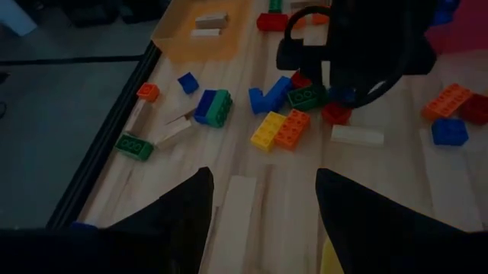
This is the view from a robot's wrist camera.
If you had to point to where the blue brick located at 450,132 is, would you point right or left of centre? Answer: right
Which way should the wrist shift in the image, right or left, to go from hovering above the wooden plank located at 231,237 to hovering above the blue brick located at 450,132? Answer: right
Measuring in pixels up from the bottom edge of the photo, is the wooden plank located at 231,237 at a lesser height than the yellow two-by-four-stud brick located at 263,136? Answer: yes
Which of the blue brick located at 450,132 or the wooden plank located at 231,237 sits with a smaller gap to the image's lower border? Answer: the wooden plank
